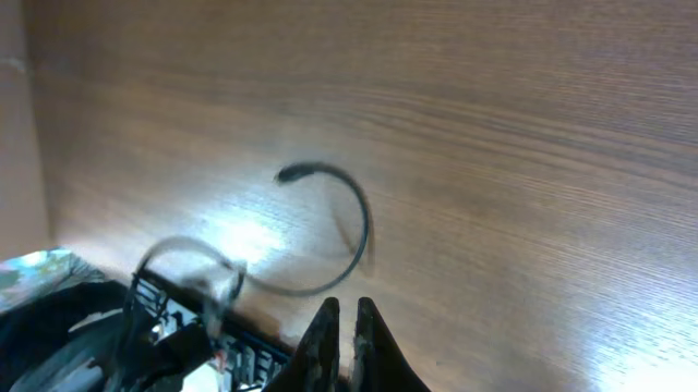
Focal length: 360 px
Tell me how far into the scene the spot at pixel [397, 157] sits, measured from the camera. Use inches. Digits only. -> 14.1
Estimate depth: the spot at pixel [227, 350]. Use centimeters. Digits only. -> 51.4
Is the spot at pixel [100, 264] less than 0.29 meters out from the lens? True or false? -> False
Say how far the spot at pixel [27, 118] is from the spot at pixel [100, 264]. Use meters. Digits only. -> 0.344
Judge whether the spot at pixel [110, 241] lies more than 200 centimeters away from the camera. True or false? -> False
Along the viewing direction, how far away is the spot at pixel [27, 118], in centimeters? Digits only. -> 73.2
